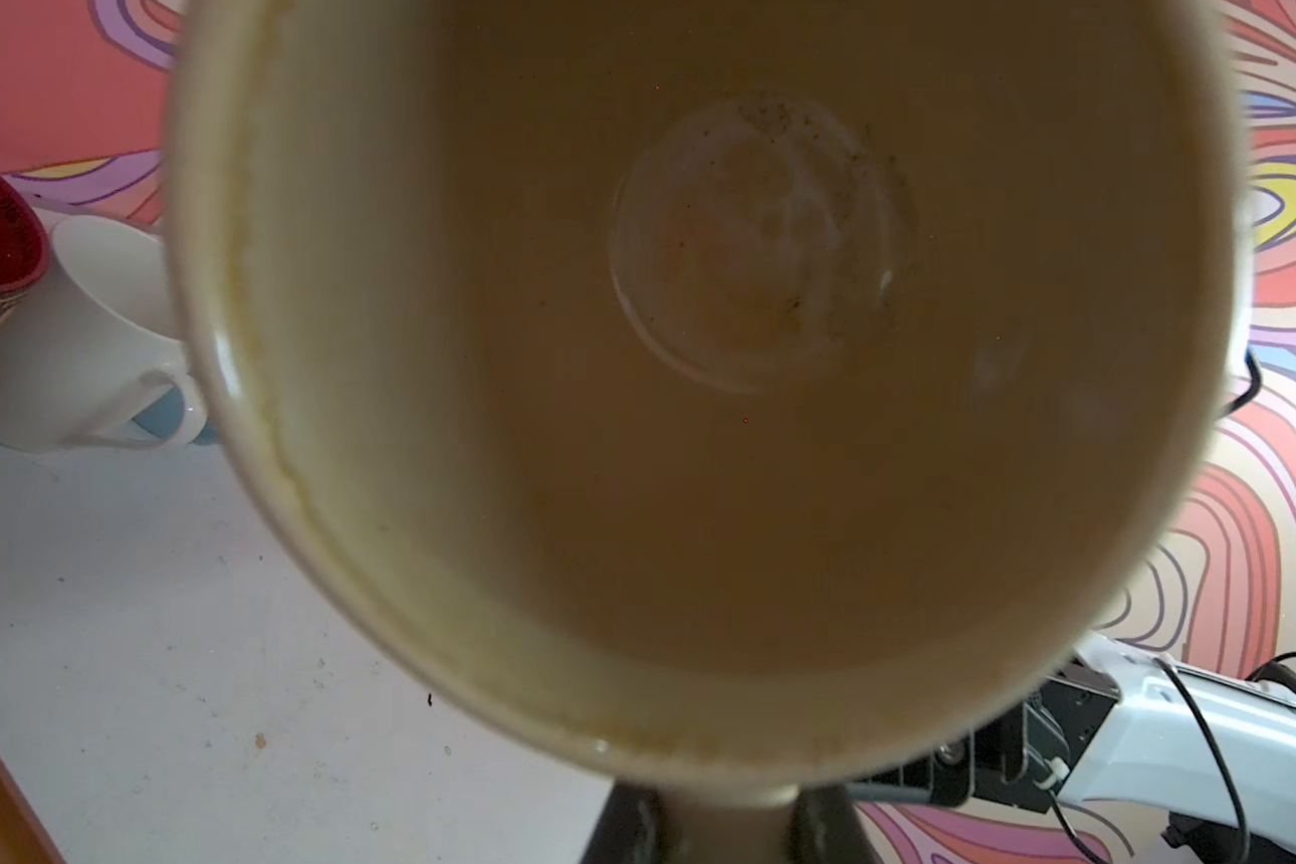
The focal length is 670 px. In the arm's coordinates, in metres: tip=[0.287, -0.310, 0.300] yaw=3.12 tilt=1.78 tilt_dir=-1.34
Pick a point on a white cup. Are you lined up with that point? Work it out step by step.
White cup: at (65, 344)
Spot straight below the gripper: below the picture
Offset right in the picture: about -0.232 m
Offset up in the picture: about 0.236 m
Picture right, in the arm's axes = (cos(yaw), sin(yaw)) = (cos(3.12), sin(3.12)) = (-1.000, 0.022)
Picture up, in the arm's axes = (-sin(yaw), cos(yaw)) = (-0.022, -1.000)
Move = offset right * picture right + offset up * picture up = -0.232 * (-1.000, 0.022) + 0.236 * (-0.022, -1.000) = (0.227, -0.241) m
New position = tip + move = (0.287, -0.310) + (0.227, -0.241) = (0.514, -0.551) m
Distance to move = sqrt(0.227^2 + (-0.241)^2) = 0.331 m
Lined up (within 0.02 m)? 0.331 >= 0.02, so no
